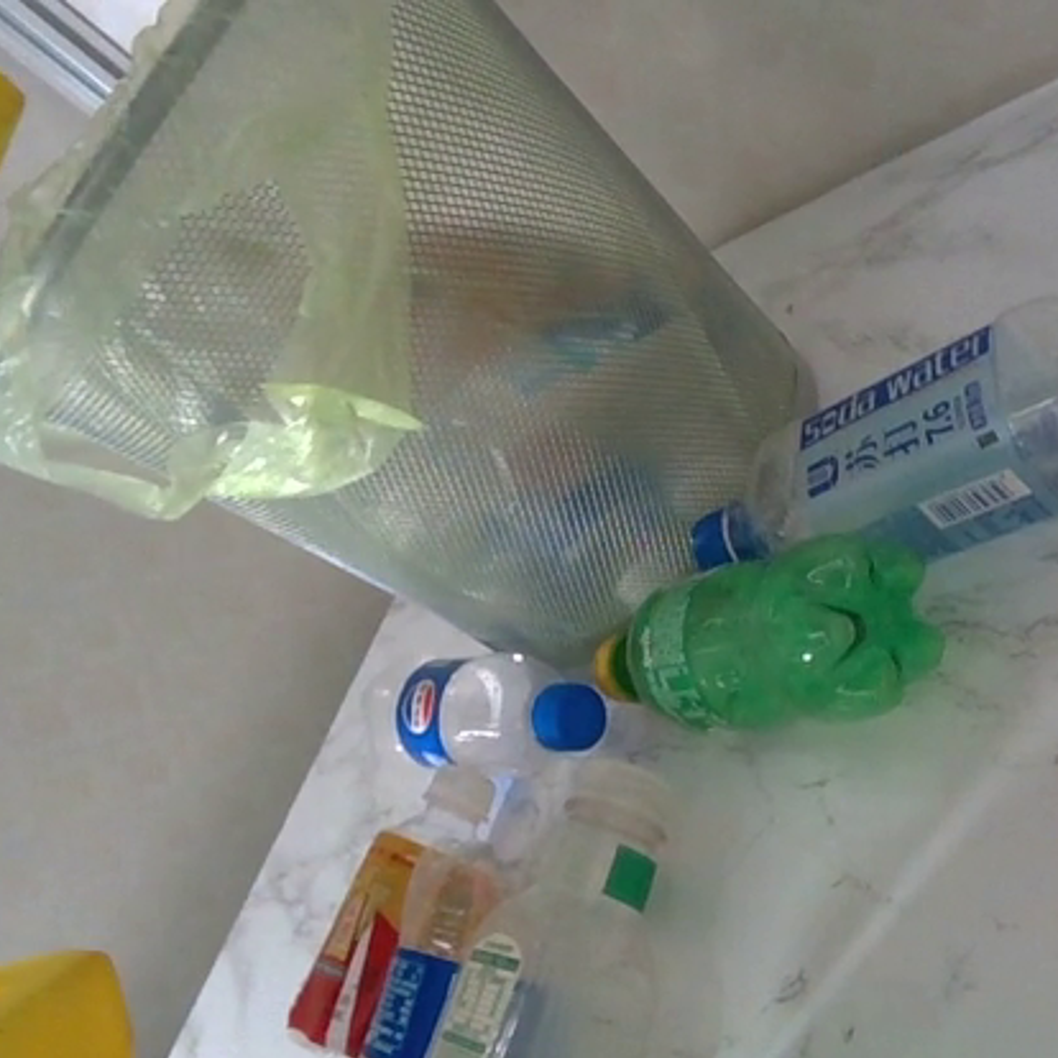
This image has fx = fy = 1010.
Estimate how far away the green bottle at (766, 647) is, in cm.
34.1
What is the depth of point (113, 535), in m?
0.691
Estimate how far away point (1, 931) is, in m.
0.631
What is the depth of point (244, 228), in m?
0.301
